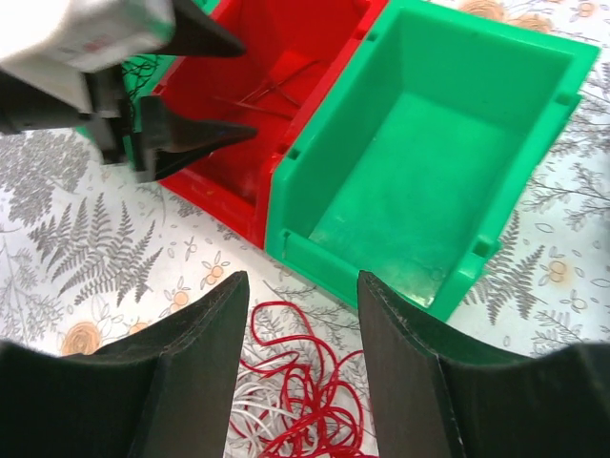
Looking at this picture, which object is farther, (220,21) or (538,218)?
(220,21)

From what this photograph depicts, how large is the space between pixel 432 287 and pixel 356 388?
8.3cm

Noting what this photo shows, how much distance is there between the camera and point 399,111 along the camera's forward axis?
0.961 feet

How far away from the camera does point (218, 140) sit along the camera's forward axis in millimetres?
245

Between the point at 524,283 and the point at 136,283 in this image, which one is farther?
the point at 136,283

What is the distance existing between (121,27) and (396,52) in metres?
0.19

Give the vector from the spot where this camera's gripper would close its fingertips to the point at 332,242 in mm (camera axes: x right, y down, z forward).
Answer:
(21, -12, 126)

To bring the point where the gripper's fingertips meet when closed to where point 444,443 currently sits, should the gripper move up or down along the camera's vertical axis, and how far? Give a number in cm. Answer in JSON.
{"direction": "down", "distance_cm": 1.6}

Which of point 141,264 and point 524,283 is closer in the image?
point 524,283

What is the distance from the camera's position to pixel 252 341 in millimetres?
272

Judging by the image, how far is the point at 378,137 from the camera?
0.29m

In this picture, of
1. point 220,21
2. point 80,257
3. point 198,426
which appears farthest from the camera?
point 80,257

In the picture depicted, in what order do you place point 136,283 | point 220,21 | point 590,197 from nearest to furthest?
point 590,197 → point 220,21 → point 136,283

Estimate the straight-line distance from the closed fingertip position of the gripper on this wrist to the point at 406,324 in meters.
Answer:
0.07

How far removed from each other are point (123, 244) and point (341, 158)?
0.21 meters

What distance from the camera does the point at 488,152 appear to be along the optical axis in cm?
26.5

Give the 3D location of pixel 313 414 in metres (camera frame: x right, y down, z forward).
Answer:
(0.004, 0.102, 0.210)

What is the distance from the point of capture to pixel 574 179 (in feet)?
0.81

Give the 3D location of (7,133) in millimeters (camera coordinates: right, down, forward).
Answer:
(-145, -49, 180)

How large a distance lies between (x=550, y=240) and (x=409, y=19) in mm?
167

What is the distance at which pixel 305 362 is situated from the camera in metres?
0.26

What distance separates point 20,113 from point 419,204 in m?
0.24

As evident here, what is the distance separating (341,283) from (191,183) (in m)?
0.14

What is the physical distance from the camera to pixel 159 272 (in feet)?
1.02

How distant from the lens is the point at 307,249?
234 mm

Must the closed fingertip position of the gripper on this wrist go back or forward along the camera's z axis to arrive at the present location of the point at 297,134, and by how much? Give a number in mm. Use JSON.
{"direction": "forward", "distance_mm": 73}

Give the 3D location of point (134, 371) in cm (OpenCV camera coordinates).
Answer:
(-2.4, 1.9, 5.2)
